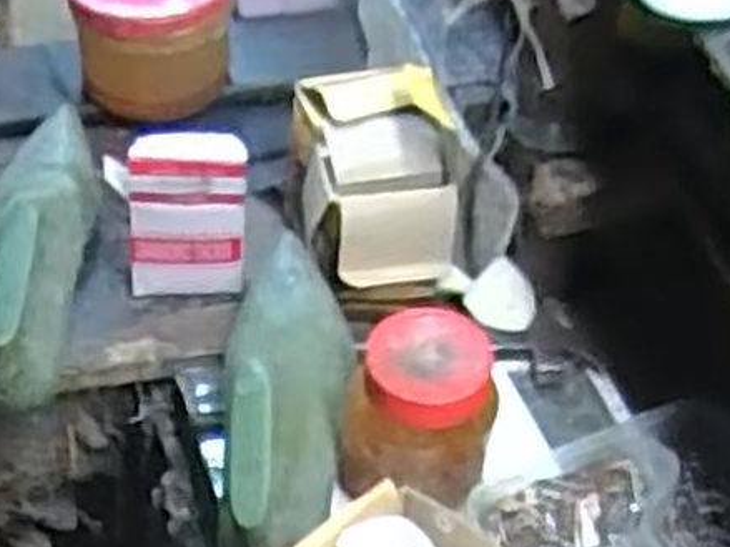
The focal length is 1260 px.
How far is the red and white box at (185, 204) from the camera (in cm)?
82.4
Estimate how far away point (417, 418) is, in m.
0.67
